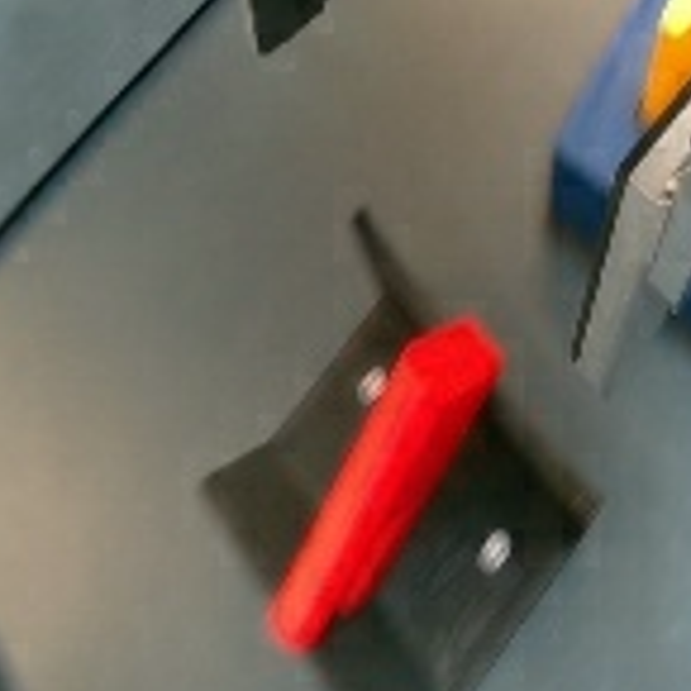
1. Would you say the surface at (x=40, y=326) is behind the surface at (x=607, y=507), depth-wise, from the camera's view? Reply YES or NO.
YES
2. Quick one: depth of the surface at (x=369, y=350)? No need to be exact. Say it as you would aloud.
Thirty-four centimetres
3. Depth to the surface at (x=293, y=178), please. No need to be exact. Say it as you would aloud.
Thirty-eight centimetres
